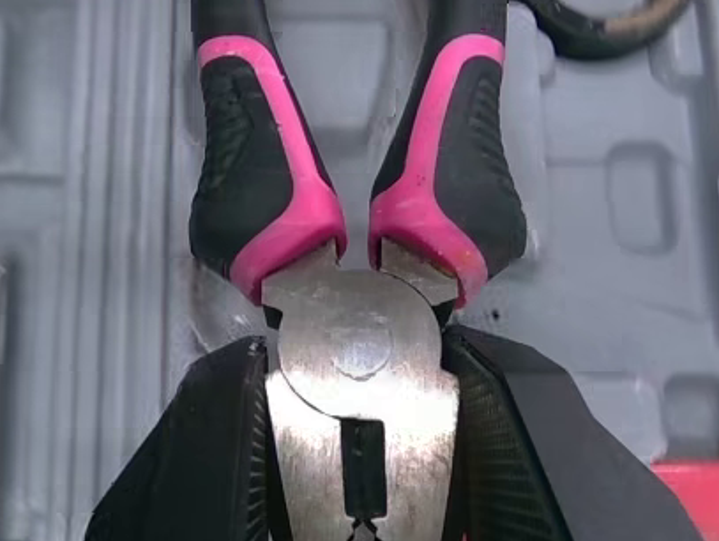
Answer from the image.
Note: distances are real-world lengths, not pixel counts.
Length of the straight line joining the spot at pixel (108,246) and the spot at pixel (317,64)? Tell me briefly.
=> Roughly 60 millimeters in a straight line.
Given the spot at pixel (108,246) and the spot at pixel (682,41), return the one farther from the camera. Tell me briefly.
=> The more distant is the spot at pixel (682,41).
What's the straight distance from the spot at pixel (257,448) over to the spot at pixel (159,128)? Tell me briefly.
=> It's about 90 millimeters.
